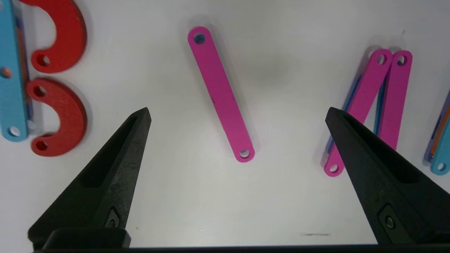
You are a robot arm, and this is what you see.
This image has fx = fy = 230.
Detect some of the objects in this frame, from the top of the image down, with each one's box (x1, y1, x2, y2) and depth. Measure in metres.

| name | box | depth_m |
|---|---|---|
| red curved piece | [20, 0, 87, 73] | 0.183 |
| magenta flat bar | [188, 27, 255, 162] | 0.193 |
| magenta flat bar | [324, 49, 392, 177] | 0.205 |
| magenta flat bar | [378, 51, 413, 150] | 0.213 |
| red curved piece | [26, 78, 87, 156] | 0.197 |
| light blue flat bar | [431, 120, 450, 175] | 0.243 |

